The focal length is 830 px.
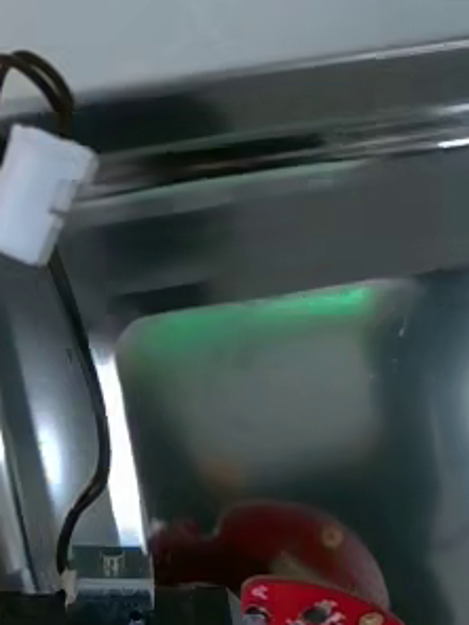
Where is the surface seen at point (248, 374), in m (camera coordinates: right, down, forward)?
(0.003, 0.014, 0.202)

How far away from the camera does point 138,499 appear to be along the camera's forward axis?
211mm

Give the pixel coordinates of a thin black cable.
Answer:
[102, 423]

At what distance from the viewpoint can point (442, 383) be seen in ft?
0.706

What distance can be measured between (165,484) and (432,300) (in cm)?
7.8

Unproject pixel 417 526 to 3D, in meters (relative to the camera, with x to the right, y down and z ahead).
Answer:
(0.047, 0.056, 0.234)

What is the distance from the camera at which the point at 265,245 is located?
18.8 cm

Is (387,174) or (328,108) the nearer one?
(328,108)

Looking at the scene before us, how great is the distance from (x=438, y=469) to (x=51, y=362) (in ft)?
0.343

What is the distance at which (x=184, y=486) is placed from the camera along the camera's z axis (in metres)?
0.212

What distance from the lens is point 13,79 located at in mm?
159

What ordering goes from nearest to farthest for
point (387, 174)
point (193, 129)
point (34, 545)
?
1. point (193, 129)
2. point (387, 174)
3. point (34, 545)

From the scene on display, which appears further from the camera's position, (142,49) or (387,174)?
(387,174)

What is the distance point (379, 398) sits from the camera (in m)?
0.213

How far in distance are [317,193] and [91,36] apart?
60 mm

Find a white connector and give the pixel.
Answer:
(36, 188)

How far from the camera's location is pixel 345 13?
17.1cm

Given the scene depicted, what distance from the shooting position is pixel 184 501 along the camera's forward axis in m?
0.214

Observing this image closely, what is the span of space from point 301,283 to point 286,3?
6.3cm
